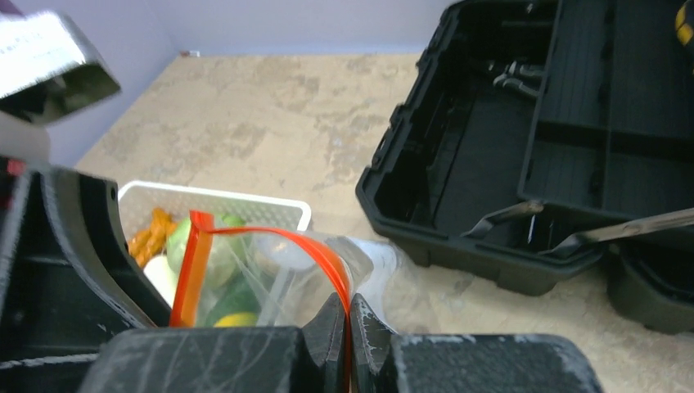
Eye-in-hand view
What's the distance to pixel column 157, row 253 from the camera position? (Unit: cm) about 49 centimeters
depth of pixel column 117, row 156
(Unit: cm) about 69 centimeters
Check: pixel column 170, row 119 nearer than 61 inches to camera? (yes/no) yes
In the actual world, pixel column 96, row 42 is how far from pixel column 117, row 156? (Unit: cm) about 25 centimeters
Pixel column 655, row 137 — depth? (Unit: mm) about 276 millimeters
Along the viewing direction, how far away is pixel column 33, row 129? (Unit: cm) about 17 centimeters
